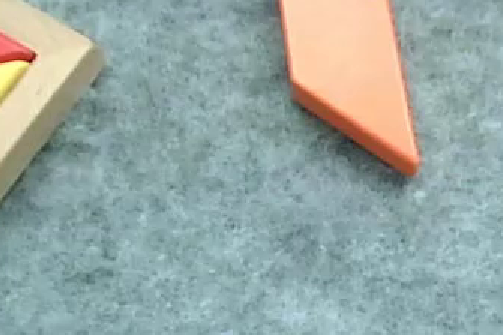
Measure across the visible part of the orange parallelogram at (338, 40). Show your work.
True span: about 2.6 cm
Endpoints: (286, 51), (395, 30)
Apparent span = sqrt((395 - 286)^2 + (51 - 30)^2) = 111 px
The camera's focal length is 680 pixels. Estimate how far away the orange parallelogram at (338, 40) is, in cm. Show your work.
Depth = focal length * true span / apparent span = 680 * 2.6 / 111 = 15.9 cm
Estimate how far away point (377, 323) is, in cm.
14.6
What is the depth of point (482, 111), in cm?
15.9
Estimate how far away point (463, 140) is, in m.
0.16
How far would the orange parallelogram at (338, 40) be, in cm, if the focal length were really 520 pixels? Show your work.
Depth = focal length * true span / apparent span = 520 * 2.6 / 111 = 12.2 cm
